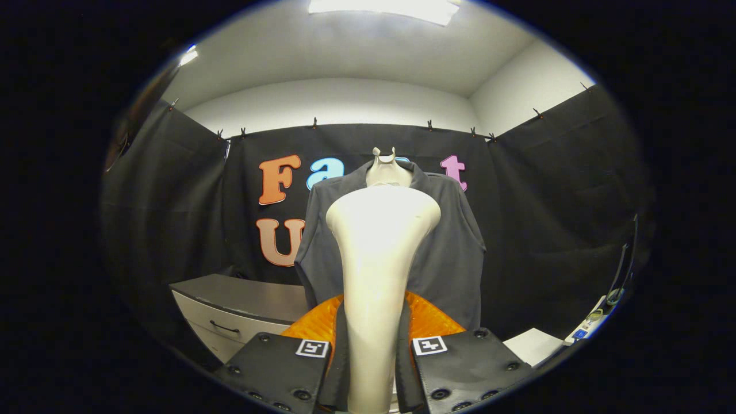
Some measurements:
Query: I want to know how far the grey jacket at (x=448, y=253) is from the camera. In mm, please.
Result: roughly 411 mm
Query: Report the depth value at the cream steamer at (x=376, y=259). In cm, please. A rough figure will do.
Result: roughly 12 cm
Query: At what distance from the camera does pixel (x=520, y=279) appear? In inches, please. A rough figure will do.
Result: roughly 33 in
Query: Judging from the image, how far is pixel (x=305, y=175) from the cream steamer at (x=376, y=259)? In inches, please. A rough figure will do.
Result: roughly 44 in
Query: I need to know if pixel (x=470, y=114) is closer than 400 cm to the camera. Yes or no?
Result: yes
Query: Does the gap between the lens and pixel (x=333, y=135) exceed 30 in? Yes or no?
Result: yes
